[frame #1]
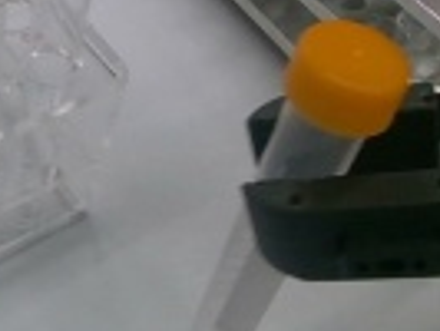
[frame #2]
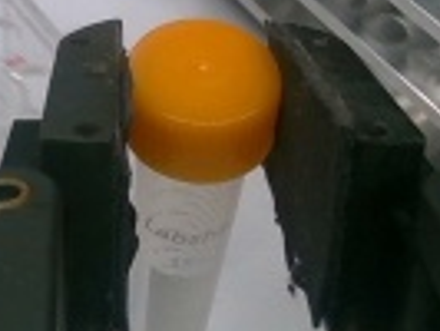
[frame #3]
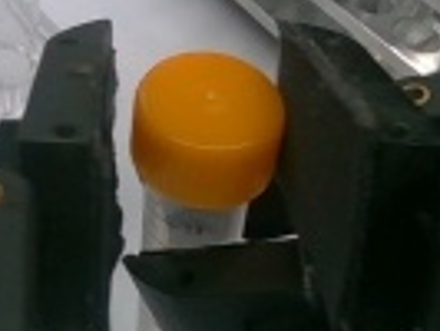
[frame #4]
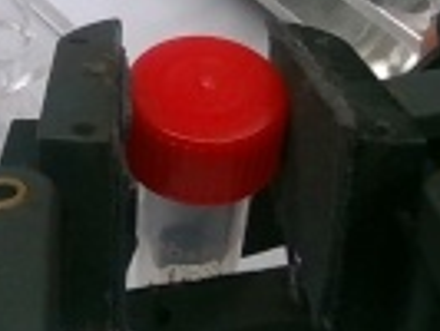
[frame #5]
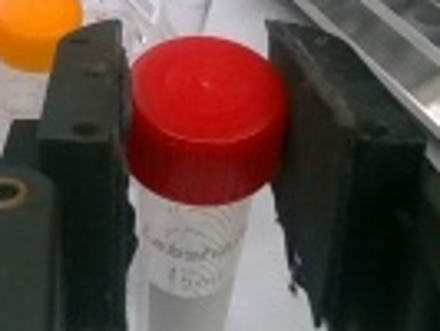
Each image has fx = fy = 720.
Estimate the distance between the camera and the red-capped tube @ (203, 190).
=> ~96 mm
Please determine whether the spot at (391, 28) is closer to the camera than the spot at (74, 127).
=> No
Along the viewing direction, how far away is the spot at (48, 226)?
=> ~67 mm
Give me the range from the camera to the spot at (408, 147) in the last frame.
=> ~81 mm
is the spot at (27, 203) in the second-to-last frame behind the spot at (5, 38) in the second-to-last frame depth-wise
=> No
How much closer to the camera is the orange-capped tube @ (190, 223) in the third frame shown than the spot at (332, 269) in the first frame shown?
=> 45 mm
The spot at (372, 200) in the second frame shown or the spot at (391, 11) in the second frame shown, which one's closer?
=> The spot at (372, 200) in the second frame shown
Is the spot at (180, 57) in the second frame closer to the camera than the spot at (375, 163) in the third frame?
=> No
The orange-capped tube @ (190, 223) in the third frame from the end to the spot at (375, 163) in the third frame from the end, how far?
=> ~40 mm
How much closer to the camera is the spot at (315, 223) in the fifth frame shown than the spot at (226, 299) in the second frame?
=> 172 mm
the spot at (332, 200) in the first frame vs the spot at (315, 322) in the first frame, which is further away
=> The spot at (315, 322) in the first frame
